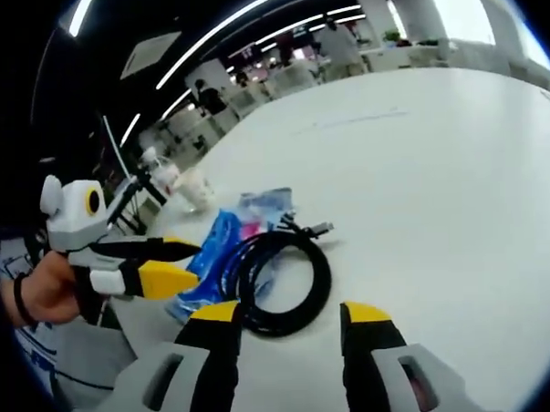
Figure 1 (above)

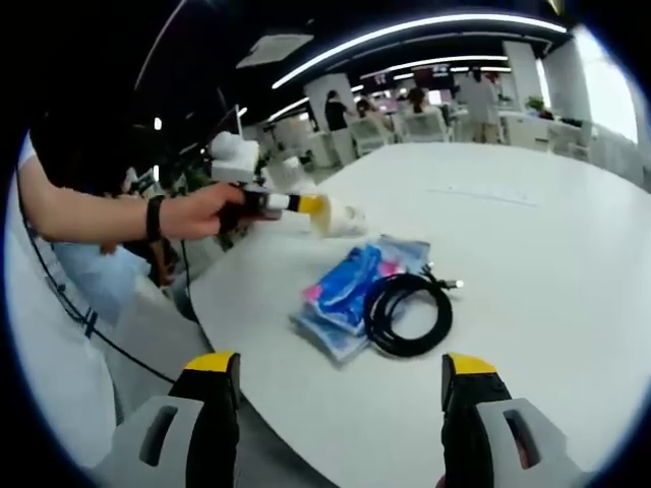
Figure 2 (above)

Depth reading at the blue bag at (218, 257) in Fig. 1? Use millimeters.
Approximately 212 mm.
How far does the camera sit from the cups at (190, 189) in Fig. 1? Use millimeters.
Approximately 348 mm.
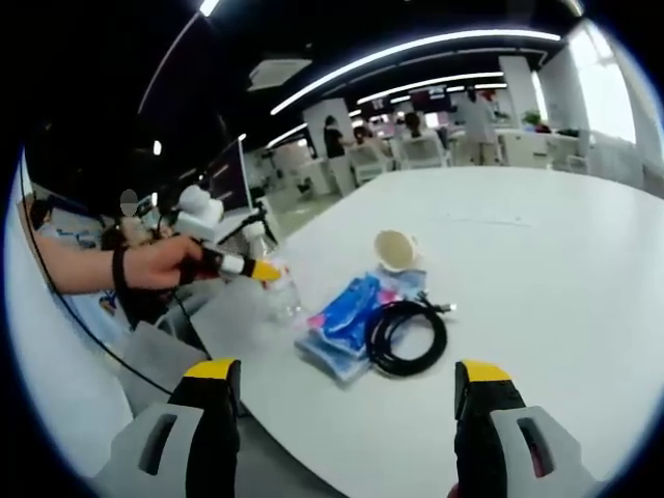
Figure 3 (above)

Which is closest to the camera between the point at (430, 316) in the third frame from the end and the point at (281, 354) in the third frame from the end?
The point at (430, 316) in the third frame from the end.
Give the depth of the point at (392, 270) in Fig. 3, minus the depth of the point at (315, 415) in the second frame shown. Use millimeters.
191 mm.
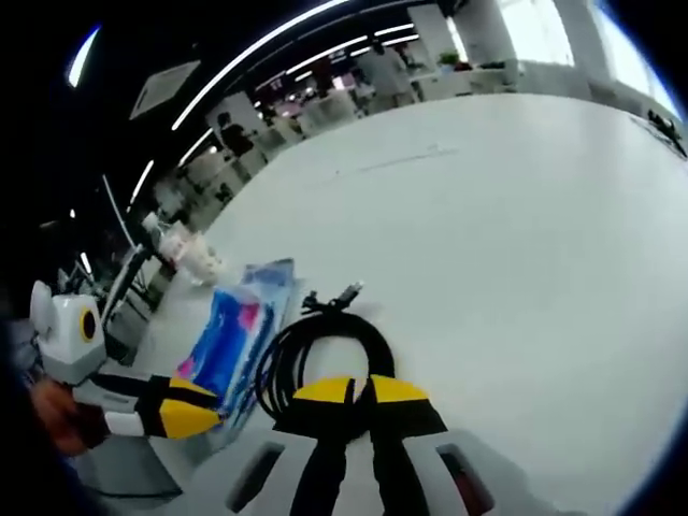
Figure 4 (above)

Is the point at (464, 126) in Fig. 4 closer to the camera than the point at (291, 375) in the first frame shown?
No.
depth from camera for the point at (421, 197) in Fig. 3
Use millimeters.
Approximately 693 mm.
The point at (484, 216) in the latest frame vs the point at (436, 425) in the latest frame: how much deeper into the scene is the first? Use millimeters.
Approximately 147 mm.
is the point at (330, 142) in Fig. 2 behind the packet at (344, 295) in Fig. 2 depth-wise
Yes.
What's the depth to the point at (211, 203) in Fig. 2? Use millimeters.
Approximately 248 mm.
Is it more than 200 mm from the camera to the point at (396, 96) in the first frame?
Yes.
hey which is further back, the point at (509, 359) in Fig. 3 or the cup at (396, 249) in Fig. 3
The cup at (396, 249) in Fig. 3.
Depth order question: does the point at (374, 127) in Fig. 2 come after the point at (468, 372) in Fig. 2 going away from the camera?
Yes.
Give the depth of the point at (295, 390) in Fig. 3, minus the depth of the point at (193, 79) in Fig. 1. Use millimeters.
-3435 mm.
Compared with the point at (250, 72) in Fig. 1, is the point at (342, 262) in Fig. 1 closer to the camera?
Yes.
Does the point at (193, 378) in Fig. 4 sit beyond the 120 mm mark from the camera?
Yes.
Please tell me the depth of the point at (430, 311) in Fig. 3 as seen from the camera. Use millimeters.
Approximately 277 mm.
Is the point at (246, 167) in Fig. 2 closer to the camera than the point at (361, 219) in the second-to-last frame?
Yes.
